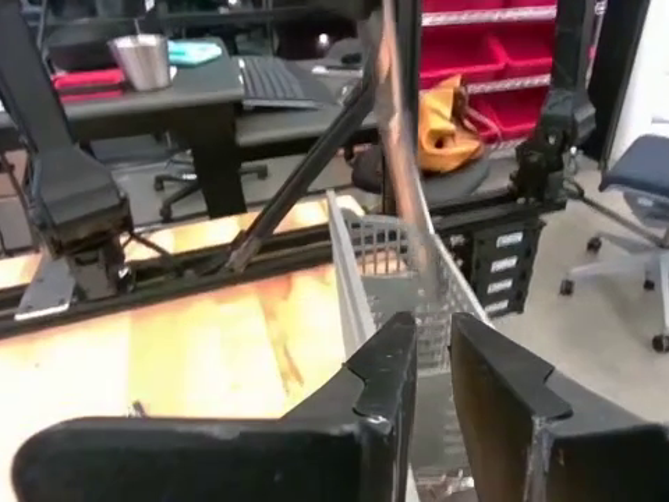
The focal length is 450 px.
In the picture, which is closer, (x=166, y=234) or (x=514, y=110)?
(x=166, y=234)

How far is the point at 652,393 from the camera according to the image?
129.0 cm

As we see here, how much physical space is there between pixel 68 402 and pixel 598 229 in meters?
2.243

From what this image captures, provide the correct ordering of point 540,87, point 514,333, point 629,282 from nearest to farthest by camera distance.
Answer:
1. point 514,333
2. point 629,282
3. point 540,87

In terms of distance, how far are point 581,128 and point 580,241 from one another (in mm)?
1629

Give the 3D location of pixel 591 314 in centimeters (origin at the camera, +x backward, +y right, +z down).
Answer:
(-159.5, 96.2, 23.8)

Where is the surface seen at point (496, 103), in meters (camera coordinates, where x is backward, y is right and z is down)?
(-2.174, 0.808, -0.731)

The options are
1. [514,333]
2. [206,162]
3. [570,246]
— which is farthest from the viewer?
[570,246]

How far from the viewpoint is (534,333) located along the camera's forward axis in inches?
60.51

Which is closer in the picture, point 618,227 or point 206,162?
point 206,162

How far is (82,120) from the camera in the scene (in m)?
0.739

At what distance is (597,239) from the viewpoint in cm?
191.6

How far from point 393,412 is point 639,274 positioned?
2.117 m

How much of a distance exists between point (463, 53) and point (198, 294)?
6.538 ft

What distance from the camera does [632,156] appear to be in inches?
57.13

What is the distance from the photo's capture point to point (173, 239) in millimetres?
648

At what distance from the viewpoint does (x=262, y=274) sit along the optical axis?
0.566 metres

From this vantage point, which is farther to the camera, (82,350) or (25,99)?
(82,350)

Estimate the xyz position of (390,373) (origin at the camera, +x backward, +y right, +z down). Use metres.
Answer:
(-0.072, 0.009, 0.020)

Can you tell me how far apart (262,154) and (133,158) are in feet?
8.893

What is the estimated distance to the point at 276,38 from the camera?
310.6 centimetres

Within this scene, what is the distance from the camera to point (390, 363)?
0.249 ft

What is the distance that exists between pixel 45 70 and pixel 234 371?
1.072ft
